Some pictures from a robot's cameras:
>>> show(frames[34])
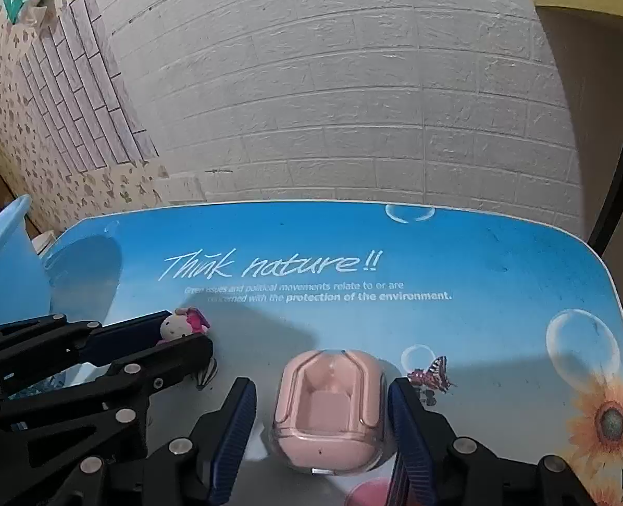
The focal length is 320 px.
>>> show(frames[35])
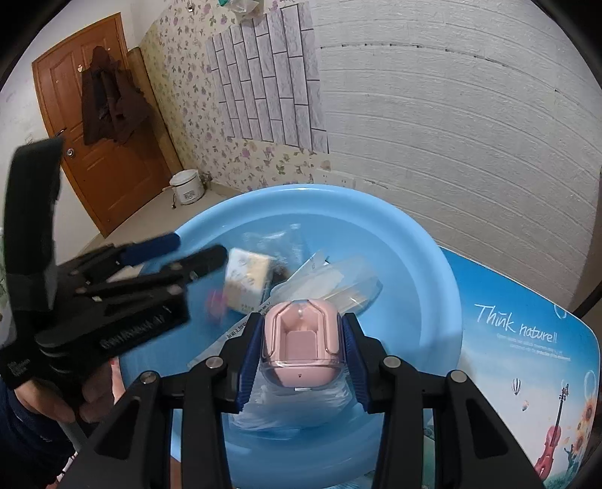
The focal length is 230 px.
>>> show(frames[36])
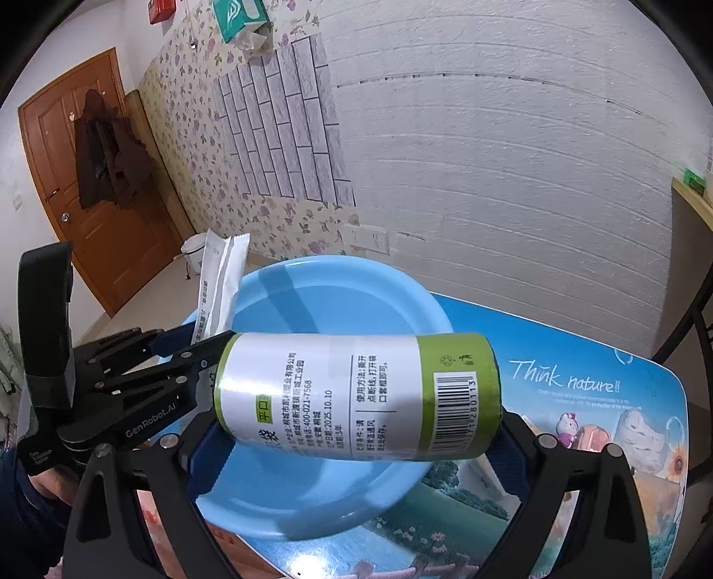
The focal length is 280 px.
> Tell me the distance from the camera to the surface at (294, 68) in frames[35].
23.4 inches.
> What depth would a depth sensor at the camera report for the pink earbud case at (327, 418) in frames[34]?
Its depth is about 3.7 inches.
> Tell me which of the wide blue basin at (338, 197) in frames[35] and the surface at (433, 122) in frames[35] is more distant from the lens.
My answer is the surface at (433, 122) in frames[35].
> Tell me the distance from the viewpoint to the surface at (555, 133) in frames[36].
Approximately 14.7 inches.
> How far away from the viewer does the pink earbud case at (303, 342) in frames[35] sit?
4.0 inches from the camera.
